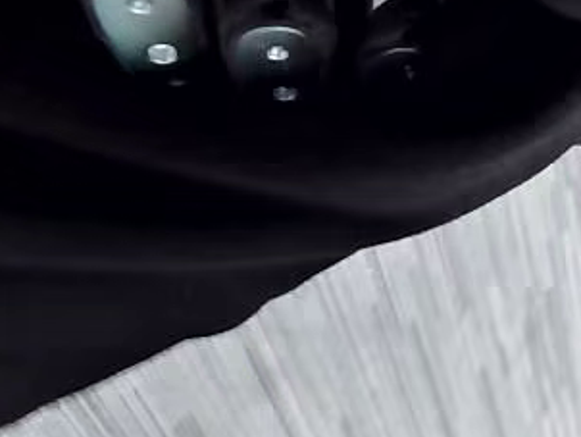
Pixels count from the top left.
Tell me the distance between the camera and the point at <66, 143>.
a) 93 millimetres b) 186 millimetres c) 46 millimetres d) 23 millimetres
a
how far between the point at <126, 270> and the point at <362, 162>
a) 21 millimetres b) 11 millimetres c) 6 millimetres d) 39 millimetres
d
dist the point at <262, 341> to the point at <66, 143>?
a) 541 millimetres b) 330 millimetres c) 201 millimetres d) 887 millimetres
d
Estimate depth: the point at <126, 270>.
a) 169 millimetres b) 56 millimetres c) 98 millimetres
c
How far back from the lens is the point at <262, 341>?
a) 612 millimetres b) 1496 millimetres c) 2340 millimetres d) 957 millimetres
d
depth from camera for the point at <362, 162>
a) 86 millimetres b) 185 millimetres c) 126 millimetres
a
